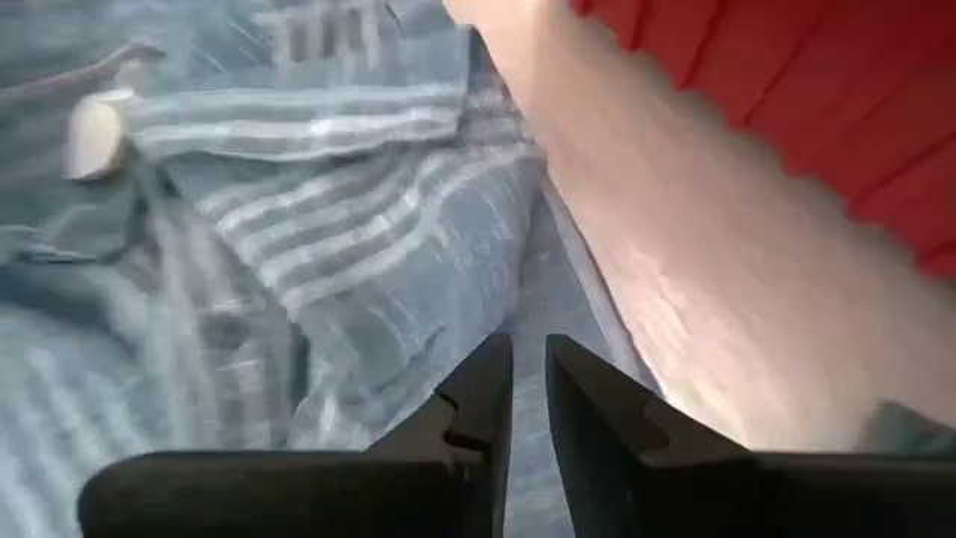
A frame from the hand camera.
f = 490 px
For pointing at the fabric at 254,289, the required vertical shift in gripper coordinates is down.
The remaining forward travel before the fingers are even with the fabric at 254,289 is 3.4 inches.
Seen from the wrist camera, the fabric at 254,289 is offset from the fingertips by 4.1 inches left.
